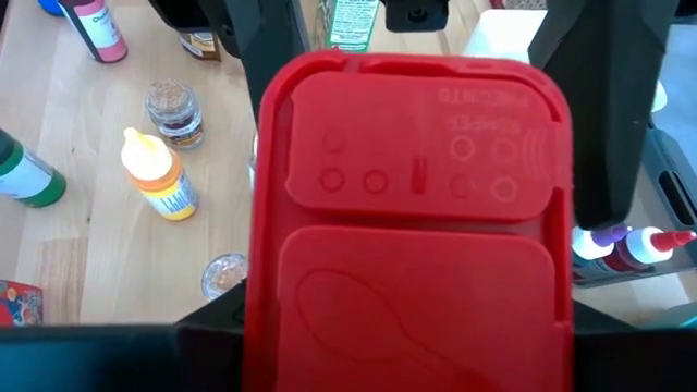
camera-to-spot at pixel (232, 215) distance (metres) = 0.32
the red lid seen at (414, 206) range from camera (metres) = 0.05
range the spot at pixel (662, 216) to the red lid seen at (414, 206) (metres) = 0.45
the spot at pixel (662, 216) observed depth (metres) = 0.37
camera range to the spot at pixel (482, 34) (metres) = 0.37
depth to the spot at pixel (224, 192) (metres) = 0.33
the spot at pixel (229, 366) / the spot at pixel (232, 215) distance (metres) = 0.29
